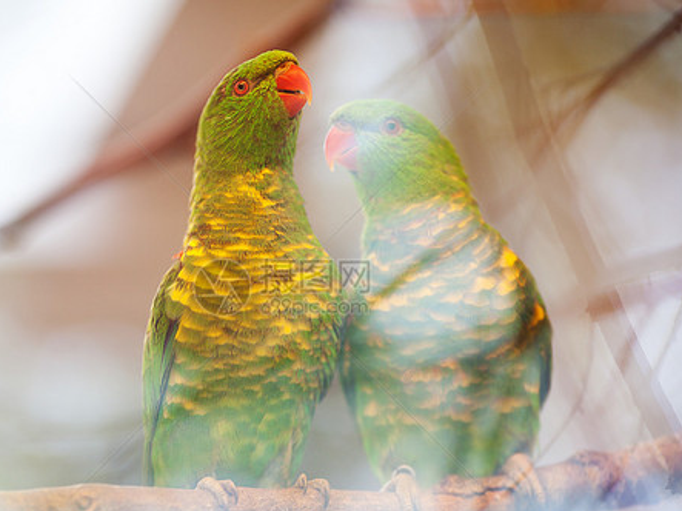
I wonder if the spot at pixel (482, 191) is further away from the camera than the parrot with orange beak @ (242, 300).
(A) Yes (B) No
(A)
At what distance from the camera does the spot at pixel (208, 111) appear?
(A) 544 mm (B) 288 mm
(B)
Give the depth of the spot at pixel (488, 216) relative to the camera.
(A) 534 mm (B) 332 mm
(B)
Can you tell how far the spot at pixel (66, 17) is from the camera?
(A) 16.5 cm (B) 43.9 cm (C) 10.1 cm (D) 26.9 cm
(D)
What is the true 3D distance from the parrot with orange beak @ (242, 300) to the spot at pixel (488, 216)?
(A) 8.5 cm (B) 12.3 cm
(B)
